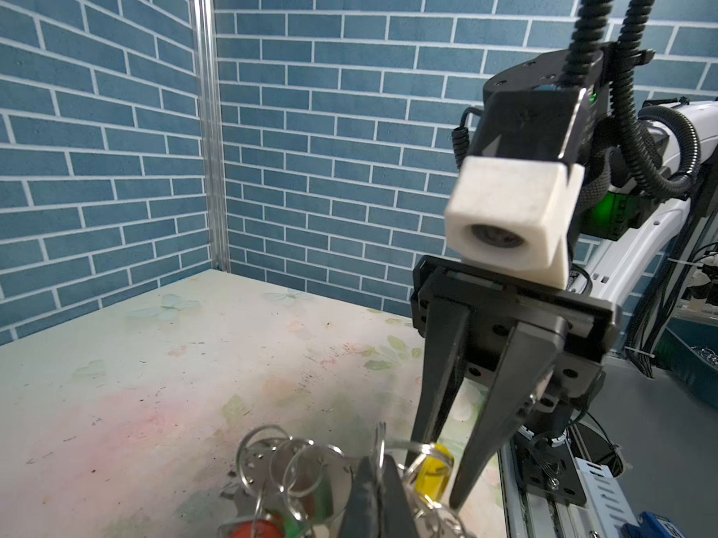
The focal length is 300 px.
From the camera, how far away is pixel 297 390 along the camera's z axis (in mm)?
428

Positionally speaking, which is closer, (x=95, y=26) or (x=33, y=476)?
(x=33, y=476)

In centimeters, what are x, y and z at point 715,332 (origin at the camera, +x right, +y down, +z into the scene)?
(77.7, 12.9, 60.8)

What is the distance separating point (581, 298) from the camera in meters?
0.13

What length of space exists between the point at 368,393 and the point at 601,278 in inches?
12.92

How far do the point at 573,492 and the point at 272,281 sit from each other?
29.77 inches

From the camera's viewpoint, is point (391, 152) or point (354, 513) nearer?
point (354, 513)

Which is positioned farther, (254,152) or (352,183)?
(254,152)

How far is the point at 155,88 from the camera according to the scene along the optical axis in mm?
662

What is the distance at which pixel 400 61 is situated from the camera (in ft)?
2.05

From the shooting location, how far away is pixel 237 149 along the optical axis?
791 millimetres

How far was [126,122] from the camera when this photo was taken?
2.021ft

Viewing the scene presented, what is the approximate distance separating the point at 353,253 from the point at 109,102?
519mm

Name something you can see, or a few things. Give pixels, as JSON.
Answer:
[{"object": "red tag", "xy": [254, 528]}]

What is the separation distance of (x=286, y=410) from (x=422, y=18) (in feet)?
2.22

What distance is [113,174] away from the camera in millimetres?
604

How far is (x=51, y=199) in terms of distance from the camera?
0.52 m

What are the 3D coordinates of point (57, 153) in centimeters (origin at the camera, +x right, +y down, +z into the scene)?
(-47.8, -17.0, 52.4)
